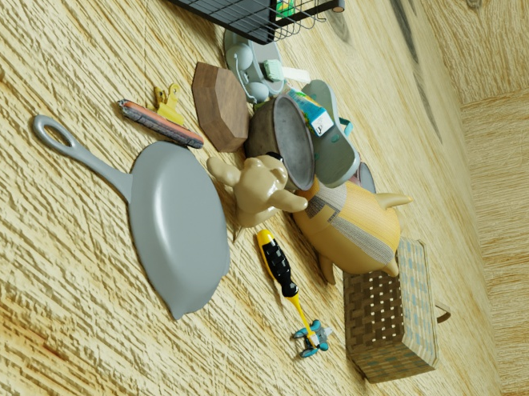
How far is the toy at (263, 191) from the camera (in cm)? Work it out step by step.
Edges: (208, 158), (239, 235)
True size across the view ≈ 10.6 cm
Size in the image = sqrt((239 - 208)^2 + (235 - 158)^2) = 83 px
Focal length ≈ 730 px
Distance = focal length * true size / size in the image = 730 * 10.6 / 83 = 93.2 cm
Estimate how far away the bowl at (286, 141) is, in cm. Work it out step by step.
Edges: (287, 95), (287, 189)
True size across the view ≈ 13.6 cm
Size in the image = 189 - 95 = 94 px
Distance = focal length * true size / size in the image = 730 * 13.6 / 94 = 105.6 cm
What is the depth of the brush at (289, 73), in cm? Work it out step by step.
Edges: (263, 70), (308, 72)
True size across the view ≈ 7.1 cm
Size in the image = sqrt((308 - 263)^2 + (72 - 70)^2) = 45 px
Distance = focal length * true size / size in the image = 730 * 7.1 / 45 = 115.2 cm
